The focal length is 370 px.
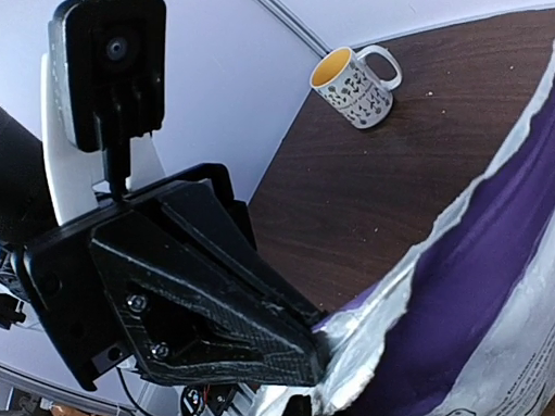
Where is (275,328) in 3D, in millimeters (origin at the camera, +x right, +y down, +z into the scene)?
(-1, 29, 87)

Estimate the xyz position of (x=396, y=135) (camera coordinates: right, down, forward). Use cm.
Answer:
(18.2, -11.3, 53.9)

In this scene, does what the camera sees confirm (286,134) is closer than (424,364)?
No

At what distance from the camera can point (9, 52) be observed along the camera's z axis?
1.743 feet

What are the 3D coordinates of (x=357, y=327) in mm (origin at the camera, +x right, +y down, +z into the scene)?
(17, 26, 76)

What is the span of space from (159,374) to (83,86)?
0.102 m

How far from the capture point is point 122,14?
0.092m

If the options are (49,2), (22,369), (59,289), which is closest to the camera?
(59,289)

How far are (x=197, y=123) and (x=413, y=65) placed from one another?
1.480ft

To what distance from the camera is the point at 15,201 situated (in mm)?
151

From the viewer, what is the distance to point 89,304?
0.116m

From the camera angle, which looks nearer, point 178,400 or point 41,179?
point 41,179

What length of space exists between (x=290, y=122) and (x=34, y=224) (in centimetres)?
77.6

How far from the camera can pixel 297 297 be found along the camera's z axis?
0.096 m

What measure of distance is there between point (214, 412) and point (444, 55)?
0.703m

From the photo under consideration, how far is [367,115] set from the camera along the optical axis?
22.42 inches

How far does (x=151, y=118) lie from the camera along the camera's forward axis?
11.9 centimetres

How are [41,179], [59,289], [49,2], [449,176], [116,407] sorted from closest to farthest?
[59,289]
[41,179]
[449,176]
[49,2]
[116,407]

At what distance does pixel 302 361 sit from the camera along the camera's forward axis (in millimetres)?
83

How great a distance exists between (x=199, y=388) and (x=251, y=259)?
0.591 metres

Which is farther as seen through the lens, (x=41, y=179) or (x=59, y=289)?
(x=41, y=179)

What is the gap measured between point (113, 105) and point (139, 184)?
0.044 meters

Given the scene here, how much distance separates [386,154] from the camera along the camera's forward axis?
1.757ft
